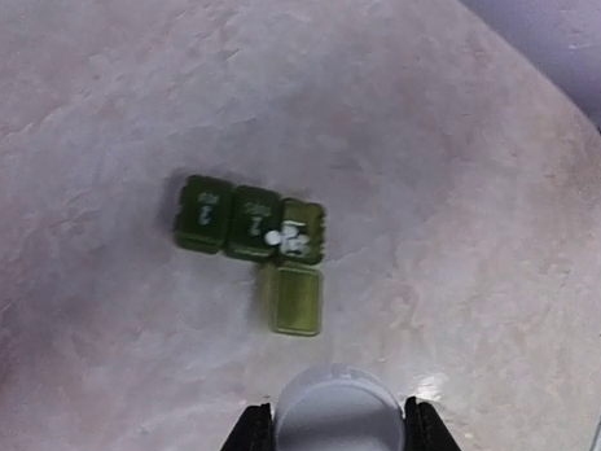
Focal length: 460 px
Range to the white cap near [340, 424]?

8.9 centimetres

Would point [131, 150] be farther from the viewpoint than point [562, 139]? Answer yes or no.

no

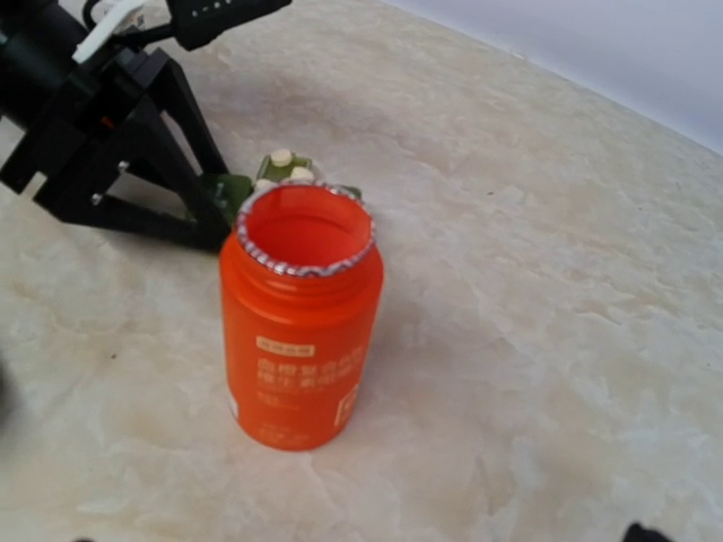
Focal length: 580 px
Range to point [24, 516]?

19.2 centimetres

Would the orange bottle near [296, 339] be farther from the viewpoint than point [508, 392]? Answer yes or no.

no

